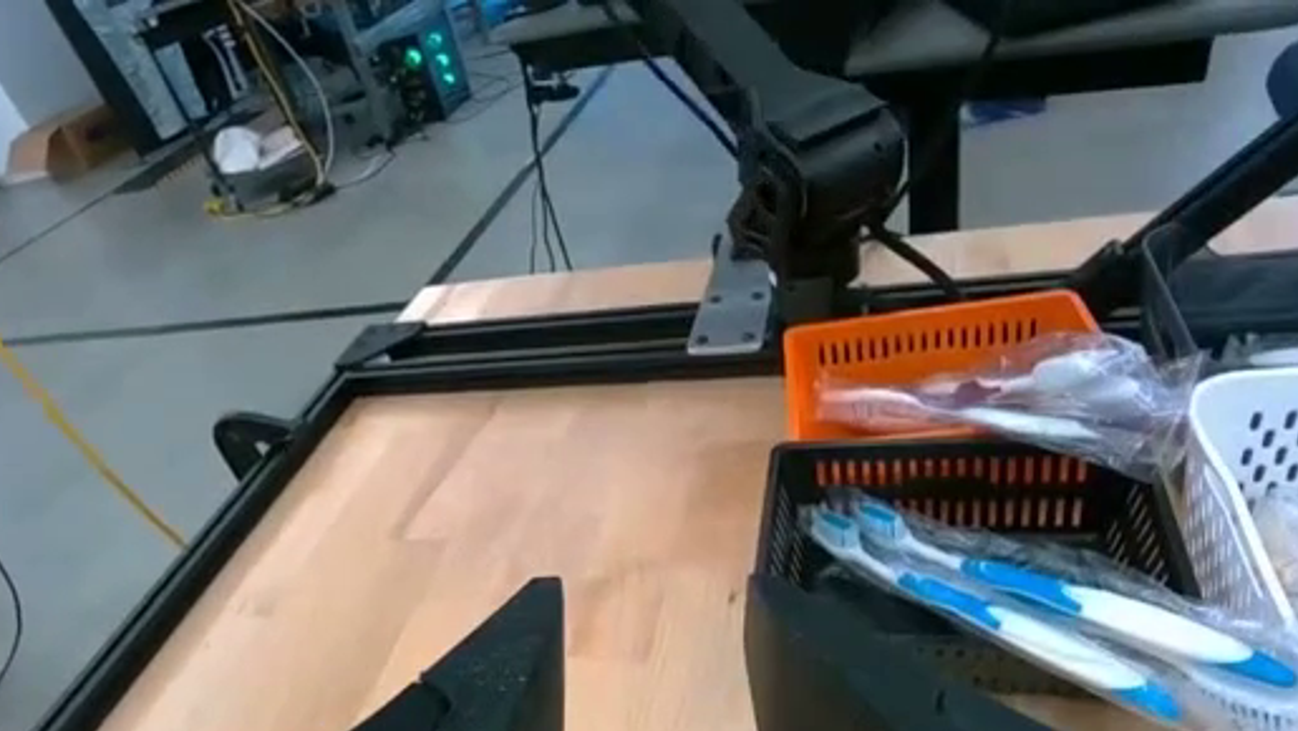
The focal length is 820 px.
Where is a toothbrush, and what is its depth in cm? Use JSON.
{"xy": [1130, 618], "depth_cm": 26.4}
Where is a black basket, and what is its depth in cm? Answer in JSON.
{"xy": [1001, 487], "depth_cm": 36.3}
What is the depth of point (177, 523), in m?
2.146
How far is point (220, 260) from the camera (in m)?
3.728
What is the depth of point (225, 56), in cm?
436.5
